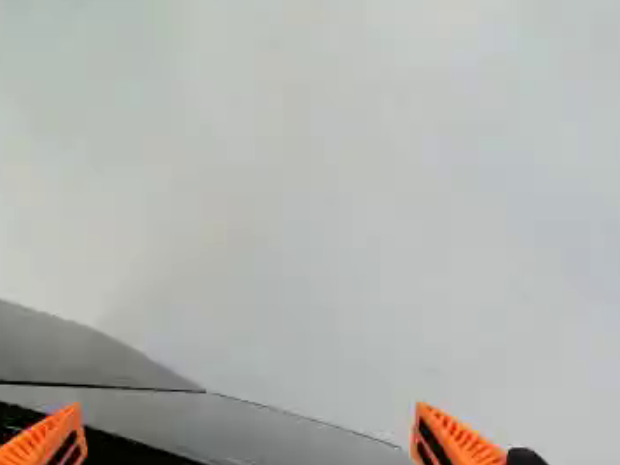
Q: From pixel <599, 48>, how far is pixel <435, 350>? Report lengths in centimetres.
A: Around 87.9 centimetres.
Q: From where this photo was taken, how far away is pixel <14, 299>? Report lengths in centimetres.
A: 108.1 centimetres from the camera.
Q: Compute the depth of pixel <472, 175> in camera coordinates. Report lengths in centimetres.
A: Looks like 115.2 centimetres.
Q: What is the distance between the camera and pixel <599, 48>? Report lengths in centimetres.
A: About 126.8 centimetres.
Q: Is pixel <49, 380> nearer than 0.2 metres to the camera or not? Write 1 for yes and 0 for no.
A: 0
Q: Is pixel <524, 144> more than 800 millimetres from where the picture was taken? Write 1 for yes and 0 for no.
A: 1
